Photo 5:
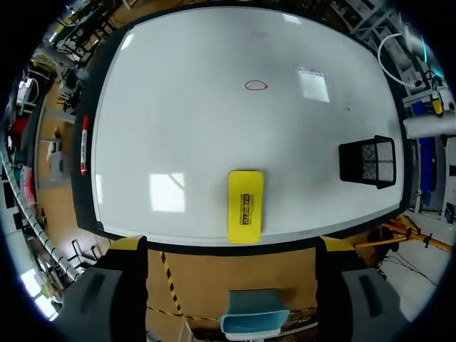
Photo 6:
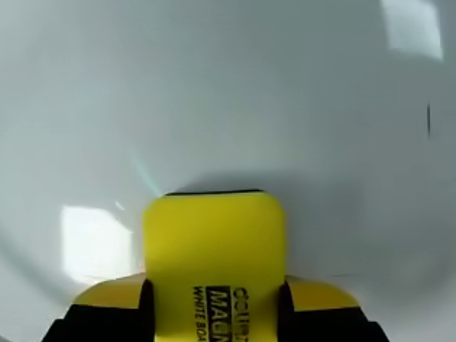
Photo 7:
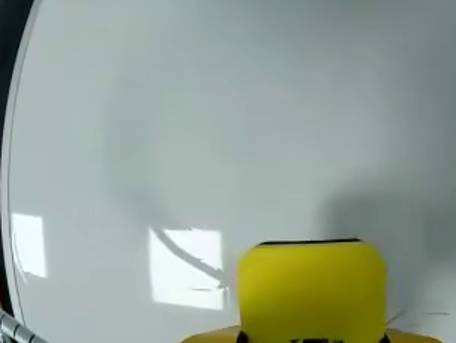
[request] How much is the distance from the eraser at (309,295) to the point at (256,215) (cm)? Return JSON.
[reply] {"estimate_cm": 10.0}
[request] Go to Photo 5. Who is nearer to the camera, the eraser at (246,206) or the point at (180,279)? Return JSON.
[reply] {"estimate": "eraser at (246,206)"}
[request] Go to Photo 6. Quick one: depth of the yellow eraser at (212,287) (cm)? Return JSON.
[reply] {"estimate_cm": 9.5}
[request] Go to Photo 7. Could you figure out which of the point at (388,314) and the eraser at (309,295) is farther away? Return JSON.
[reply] {"estimate": "point at (388,314)"}
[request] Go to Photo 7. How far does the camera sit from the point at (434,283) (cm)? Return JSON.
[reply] {"estimate_cm": 15.4}
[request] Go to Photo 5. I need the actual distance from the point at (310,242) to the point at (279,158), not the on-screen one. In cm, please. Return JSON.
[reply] {"estimate_cm": 17.6}
